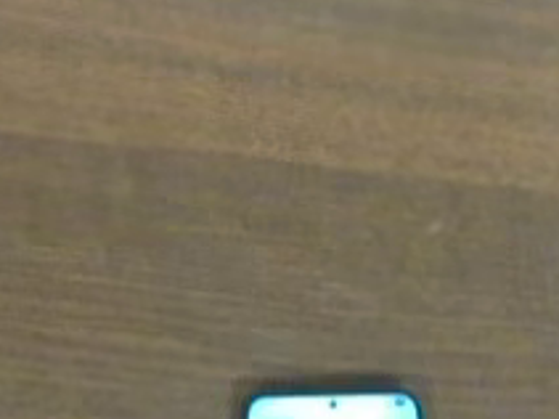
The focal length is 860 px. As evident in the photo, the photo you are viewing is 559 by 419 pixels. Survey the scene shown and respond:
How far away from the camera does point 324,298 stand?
1.260ft

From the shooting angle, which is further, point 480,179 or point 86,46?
point 480,179

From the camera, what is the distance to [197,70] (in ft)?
1.282

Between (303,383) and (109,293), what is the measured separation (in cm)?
9.2

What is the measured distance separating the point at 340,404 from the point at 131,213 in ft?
0.395

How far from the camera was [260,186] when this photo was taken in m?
0.387

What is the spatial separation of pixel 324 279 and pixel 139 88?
0.389 feet

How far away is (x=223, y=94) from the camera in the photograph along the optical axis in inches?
15.41

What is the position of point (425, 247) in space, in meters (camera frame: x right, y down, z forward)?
(0.064, 0.017, 0.399)

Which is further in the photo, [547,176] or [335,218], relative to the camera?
[547,176]

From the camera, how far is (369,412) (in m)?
0.368

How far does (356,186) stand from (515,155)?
0.079 m

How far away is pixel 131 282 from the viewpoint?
1.199 ft

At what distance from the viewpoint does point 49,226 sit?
0.362m

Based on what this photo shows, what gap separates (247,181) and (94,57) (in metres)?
0.089

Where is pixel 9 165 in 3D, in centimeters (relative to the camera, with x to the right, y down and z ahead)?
(-11.8, -1.9, 36.3)

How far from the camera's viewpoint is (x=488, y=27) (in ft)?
1.406

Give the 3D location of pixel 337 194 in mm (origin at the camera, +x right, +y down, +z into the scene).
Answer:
(25, -7, 395)

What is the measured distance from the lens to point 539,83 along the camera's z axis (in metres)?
0.429

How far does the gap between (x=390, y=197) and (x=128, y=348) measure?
137mm
